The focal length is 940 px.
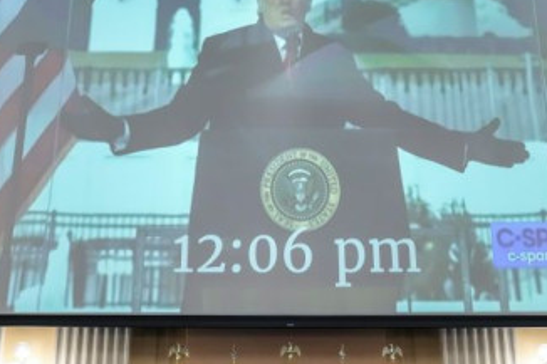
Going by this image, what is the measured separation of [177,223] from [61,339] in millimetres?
1174

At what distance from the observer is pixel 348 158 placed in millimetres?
7035

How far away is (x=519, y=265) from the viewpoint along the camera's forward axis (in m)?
6.69

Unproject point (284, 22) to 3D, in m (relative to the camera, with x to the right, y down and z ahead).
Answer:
(0.09, -1.28, 7.59)

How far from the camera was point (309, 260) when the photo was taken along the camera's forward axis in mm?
6713

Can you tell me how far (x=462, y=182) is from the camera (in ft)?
22.9

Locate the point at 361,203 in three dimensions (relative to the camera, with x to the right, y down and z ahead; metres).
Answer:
(0.65, 0.16, 6.90)

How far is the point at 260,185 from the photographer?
6.94 meters

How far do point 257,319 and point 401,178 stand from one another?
1528 millimetres

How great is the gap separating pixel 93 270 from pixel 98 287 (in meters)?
0.13

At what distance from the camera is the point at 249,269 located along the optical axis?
22.0ft

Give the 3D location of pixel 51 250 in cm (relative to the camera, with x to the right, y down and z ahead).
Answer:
(-160, 50, 679)

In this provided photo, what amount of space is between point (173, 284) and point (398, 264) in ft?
5.30

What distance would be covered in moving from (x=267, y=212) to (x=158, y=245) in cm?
83

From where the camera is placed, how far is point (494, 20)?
7588mm

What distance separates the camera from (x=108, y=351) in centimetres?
674

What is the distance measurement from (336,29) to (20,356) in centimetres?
349

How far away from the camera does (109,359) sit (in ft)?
22.0
